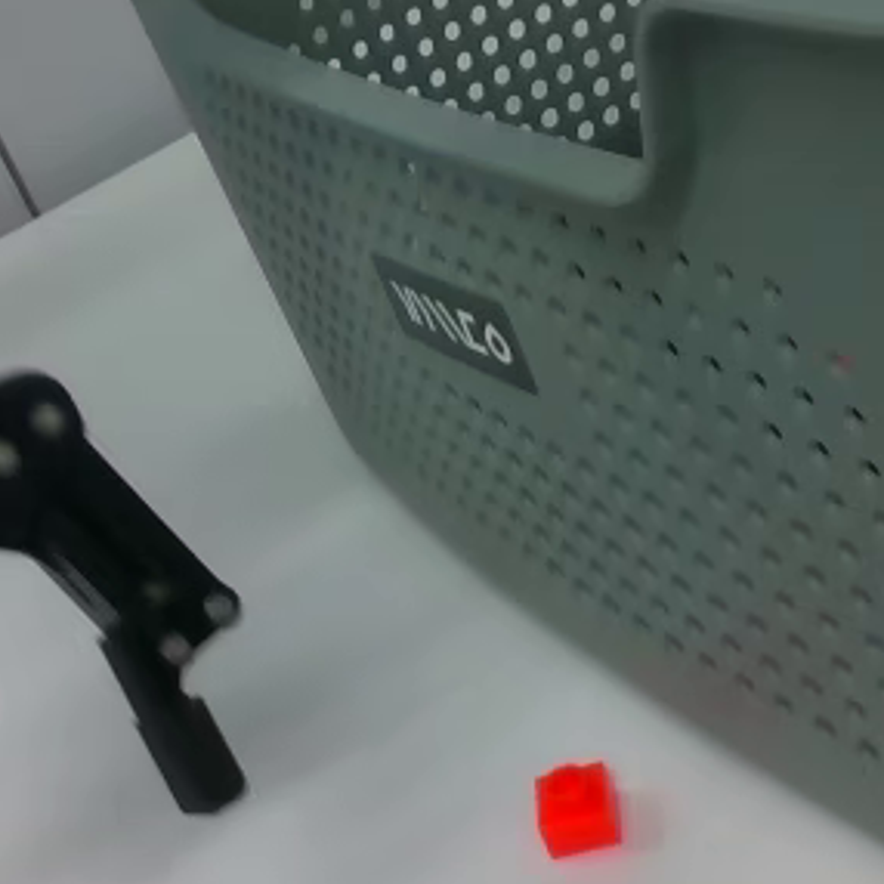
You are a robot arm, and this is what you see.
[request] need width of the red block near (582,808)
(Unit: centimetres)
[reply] 1.7
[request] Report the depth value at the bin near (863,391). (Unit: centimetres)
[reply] 26.8
